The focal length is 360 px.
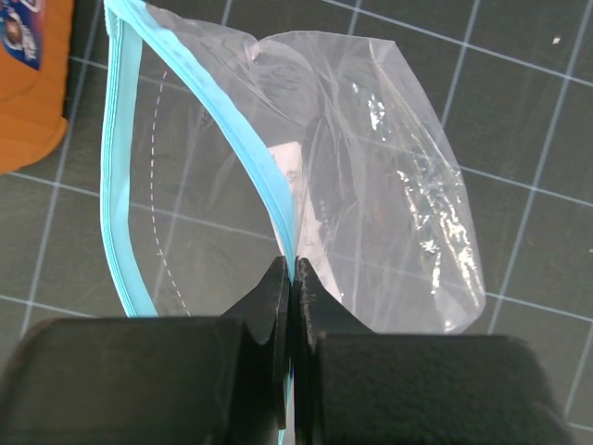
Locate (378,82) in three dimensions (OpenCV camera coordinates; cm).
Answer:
(7.4, -12.7, 33.0)

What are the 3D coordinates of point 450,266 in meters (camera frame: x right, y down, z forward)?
(0.146, 0.042, 0.346)

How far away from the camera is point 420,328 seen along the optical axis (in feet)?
1.147

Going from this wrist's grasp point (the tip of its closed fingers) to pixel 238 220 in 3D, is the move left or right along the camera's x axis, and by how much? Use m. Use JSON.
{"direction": "left", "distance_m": 0.050}

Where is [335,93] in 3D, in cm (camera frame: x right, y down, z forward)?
(3.5, -11.7, 32.9)

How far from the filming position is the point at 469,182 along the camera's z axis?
33.8cm

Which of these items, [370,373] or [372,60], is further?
[372,60]

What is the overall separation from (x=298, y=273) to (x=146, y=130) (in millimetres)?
254

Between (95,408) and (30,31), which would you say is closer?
(95,408)

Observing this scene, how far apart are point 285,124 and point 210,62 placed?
84 mm

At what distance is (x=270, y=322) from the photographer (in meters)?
0.080

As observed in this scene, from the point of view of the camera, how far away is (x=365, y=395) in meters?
0.031

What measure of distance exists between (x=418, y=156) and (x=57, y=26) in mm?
310

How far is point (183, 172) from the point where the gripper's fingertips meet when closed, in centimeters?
20.6

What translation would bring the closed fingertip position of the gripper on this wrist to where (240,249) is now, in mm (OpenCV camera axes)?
(-49, 7, 179)

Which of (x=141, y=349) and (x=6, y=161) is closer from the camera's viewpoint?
(x=141, y=349)

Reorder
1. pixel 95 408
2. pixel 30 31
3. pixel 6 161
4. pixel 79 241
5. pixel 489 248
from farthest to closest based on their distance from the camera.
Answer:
pixel 489 248
pixel 79 241
pixel 6 161
pixel 30 31
pixel 95 408

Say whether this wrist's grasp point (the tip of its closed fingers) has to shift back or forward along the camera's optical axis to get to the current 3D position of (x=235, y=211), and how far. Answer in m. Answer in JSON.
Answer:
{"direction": "forward", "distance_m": 0.176}

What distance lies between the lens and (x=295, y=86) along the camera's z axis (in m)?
0.326

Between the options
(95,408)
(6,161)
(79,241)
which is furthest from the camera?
(79,241)

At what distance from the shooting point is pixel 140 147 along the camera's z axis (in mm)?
315

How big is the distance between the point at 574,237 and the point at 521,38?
19.6cm

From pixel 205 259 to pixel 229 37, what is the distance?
196 millimetres

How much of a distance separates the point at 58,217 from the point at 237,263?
161 millimetres

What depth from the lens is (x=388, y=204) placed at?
0.339m

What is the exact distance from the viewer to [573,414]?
0.365 meters

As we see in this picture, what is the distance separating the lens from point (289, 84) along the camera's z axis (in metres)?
0.325
